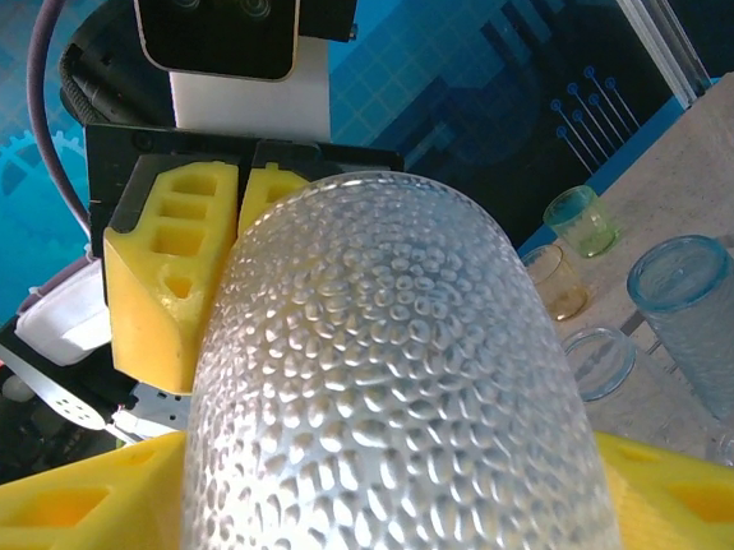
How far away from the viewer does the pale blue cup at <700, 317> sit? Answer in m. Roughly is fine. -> 0.31 metres
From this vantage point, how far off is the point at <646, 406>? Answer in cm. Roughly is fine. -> 46 centimetres
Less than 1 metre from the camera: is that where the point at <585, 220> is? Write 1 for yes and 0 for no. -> 1
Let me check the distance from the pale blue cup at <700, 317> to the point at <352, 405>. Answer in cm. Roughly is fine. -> 33 centimetres
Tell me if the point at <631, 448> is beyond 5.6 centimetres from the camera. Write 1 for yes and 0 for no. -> 1
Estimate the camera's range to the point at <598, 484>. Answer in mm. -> 68 millimetres
